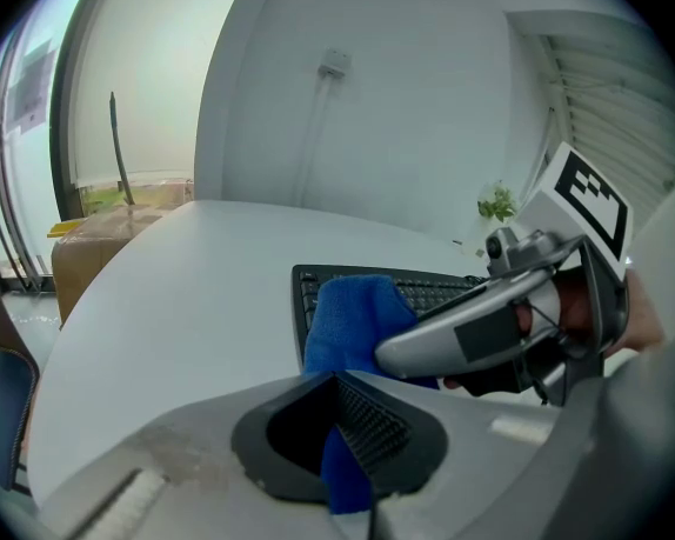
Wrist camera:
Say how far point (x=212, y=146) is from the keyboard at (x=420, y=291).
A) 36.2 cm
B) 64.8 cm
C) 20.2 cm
B
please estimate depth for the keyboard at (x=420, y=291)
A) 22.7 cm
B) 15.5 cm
A
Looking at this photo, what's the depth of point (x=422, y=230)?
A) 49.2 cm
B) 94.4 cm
B
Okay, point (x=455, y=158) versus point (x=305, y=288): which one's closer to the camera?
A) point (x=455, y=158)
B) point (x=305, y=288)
B
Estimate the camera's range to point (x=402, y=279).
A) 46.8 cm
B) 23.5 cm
B
